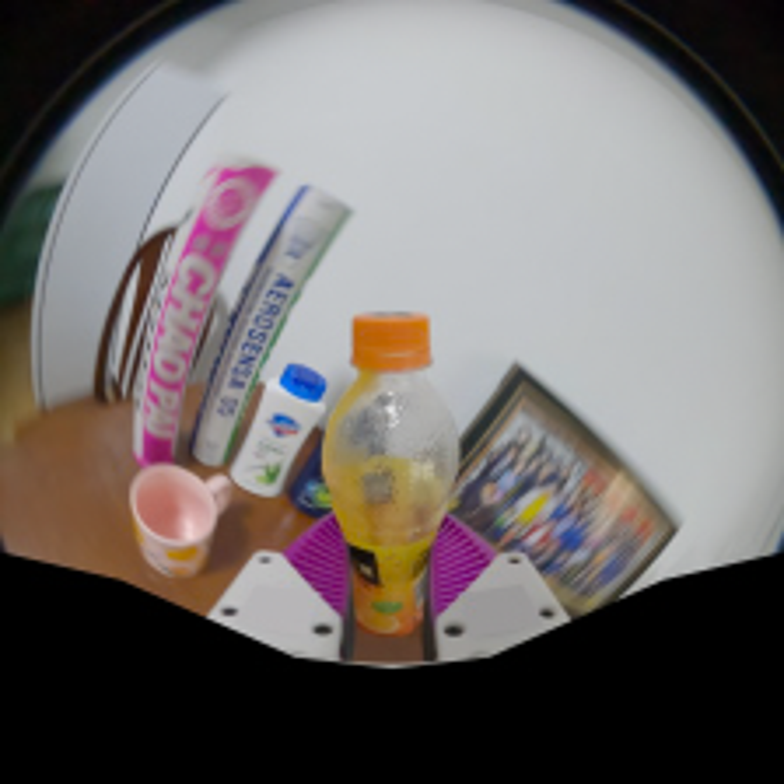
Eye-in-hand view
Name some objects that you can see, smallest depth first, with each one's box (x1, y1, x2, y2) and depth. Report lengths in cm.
pink cylindrical tube: [133, 164, 276, 466]; 20.9 cm
pink mug: [130, 466, 231, 578]; 26.0 cm
white bottle with blue cap: [231, 364, 326, 497]; 34.7 cm
dark blue container: [290, 438, 332, 518]; 41.2 cm
framed group photo: [452, 364, 676, 616]; 48.8 cm

